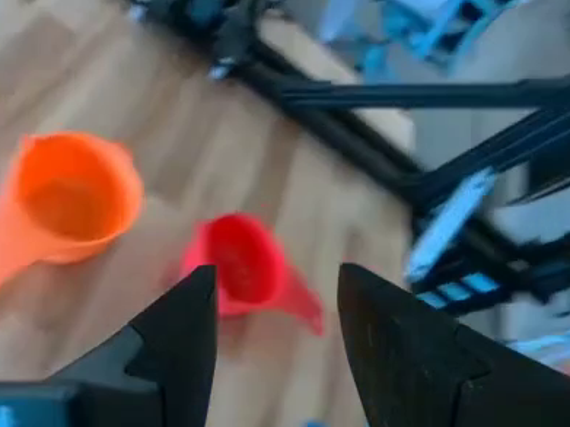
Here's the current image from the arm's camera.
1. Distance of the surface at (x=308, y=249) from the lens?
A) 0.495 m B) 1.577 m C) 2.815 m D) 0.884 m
A
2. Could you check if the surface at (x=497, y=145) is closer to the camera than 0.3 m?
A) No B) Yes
A
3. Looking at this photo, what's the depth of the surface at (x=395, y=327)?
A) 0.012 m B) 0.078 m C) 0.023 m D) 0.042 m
B
